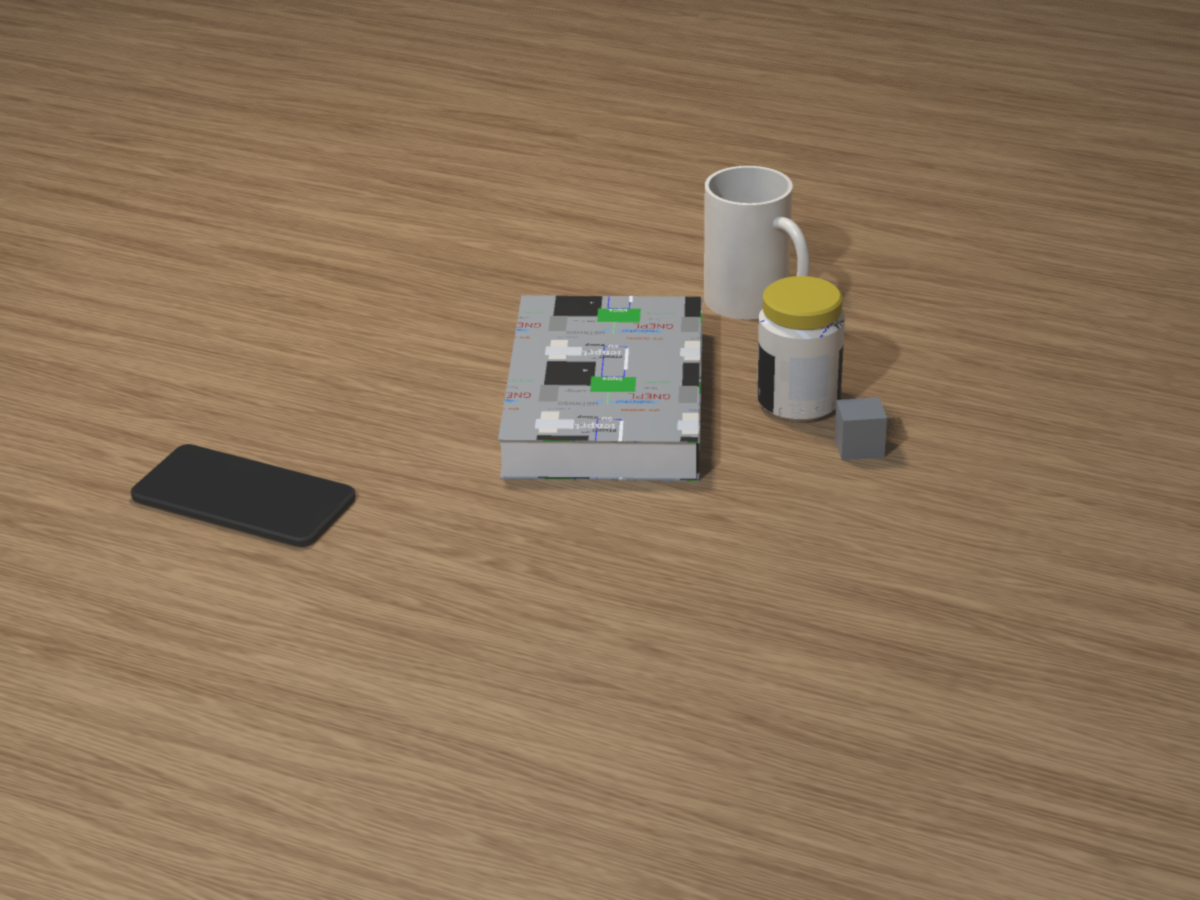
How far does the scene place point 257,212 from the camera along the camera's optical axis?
76.18 inches

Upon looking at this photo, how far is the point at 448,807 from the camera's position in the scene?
1280mm

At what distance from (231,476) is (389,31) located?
856mm

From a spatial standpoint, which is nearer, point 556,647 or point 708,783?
point 708,783

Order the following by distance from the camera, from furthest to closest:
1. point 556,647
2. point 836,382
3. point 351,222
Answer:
point 351,222, point 836,382, point 556,647

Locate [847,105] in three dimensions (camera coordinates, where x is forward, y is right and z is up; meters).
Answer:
(2.103, 0.243, 0.338)

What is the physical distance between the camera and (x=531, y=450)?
1.56m

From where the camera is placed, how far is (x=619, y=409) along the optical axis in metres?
1.58

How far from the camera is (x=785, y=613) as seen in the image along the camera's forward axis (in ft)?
4.69

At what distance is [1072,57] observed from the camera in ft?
7.18

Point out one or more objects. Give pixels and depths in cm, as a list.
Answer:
- jar [800,348]: 158.4 cm
- book [604,389]: 160.6 cm

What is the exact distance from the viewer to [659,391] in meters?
1.60

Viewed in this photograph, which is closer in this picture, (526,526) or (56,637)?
(56,637)

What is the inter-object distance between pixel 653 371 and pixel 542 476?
0.13 meters

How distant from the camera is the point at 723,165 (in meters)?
2.00

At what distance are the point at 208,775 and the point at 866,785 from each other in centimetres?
39.9

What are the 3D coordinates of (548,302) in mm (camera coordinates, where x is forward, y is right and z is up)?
(1718, -41, 118)

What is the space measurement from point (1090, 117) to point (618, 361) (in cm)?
67.8
